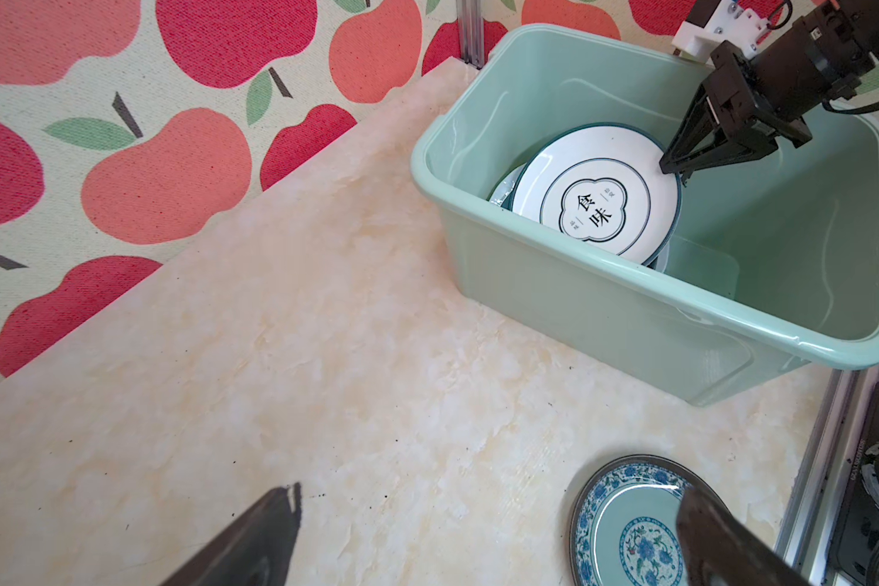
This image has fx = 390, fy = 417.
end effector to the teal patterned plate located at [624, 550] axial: 14 cm
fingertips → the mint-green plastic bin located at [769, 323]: 23 cm
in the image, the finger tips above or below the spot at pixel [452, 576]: Above
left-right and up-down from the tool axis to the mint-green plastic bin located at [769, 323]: 18 cm to the right, then 5 cm down
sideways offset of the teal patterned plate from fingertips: 12 cm to the right
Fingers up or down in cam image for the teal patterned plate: Down
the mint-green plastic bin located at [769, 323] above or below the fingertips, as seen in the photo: Above
